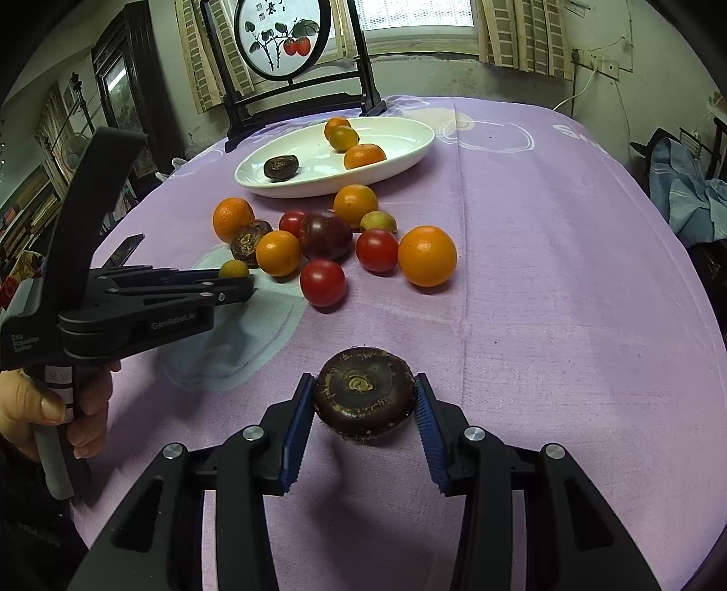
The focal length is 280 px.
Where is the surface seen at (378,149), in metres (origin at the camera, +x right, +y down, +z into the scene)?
(0.013, -0.161, 0.250)

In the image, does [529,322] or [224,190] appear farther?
[224,190]

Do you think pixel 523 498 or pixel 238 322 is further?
pixel 238 322

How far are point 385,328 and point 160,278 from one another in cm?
16.3

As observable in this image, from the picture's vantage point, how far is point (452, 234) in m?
0.205

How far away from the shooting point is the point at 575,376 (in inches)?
4.62

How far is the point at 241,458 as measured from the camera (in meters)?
0.061

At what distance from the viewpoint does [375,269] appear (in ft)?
0.608

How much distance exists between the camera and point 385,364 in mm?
112

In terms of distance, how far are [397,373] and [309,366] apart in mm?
65

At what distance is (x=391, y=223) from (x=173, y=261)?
244mm

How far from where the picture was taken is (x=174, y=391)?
155 mm

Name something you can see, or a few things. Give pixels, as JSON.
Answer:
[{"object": "dark water chestnut", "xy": [365, 393]}]

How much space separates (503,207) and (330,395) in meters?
0.214

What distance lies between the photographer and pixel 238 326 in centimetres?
18.3

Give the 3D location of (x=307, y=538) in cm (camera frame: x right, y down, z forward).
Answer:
(-2.6, 10.5, 9.5)

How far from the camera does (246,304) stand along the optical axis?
0.196 m

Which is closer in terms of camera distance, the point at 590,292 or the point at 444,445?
the point at 444,445
